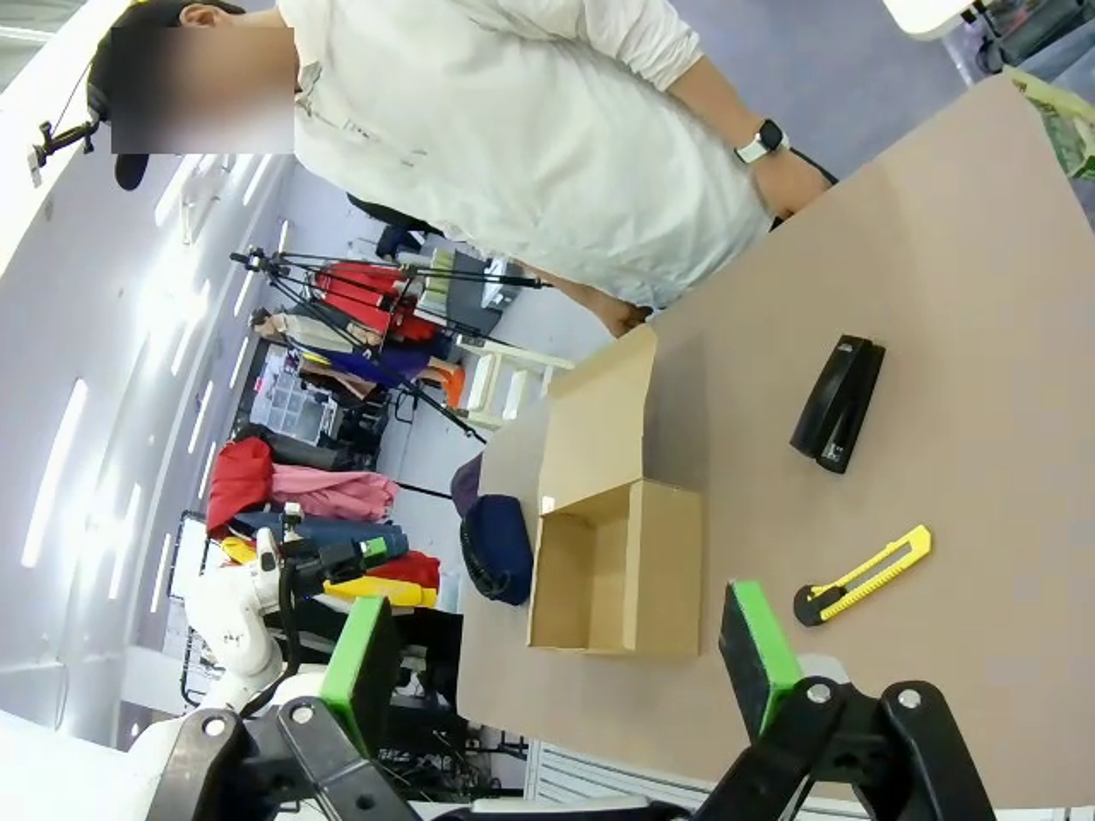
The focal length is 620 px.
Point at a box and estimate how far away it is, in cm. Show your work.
Position in the image: (587, 577)
Edges: (612, 654), (630, 333)
Span in pixels = √((630 − 612)² + (654 − 333)²) = 322 px
Physical span ≈ 40.3 cm
Depth = focal length × physical span ÷ span in pixels = 620 × 40.3 ÷ 322 = 77.6 cm
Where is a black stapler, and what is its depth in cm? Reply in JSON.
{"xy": [827, 431], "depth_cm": 49.3}
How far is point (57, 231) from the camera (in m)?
2.188
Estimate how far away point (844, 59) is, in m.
1.587
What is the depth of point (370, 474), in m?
2.322
